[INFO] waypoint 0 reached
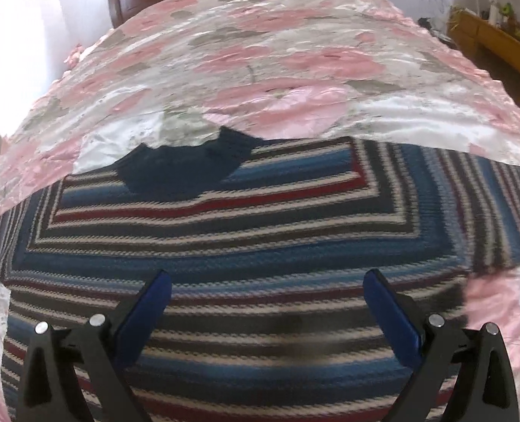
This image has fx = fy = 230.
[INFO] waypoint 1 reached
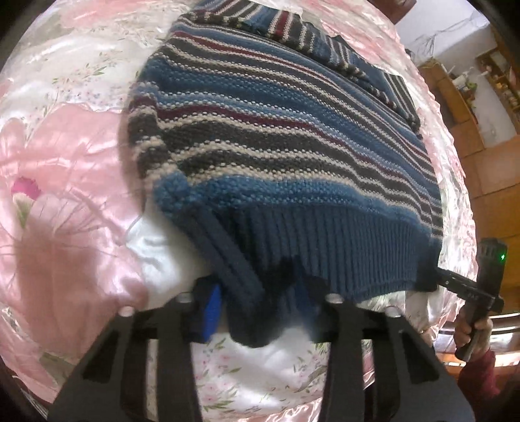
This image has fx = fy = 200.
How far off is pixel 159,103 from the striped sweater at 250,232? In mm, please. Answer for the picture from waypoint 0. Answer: About 313 millimetres.
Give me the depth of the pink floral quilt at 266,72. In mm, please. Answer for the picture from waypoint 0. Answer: About 382 millimetres.
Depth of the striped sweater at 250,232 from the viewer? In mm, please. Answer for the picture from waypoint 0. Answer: About 207 millimetres.
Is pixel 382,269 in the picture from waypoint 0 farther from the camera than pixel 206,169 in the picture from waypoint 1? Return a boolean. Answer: True
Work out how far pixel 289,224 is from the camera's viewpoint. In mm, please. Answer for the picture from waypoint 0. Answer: About 204 millimetres.
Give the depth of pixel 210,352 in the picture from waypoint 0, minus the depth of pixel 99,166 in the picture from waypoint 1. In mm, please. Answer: 54 millimetres.
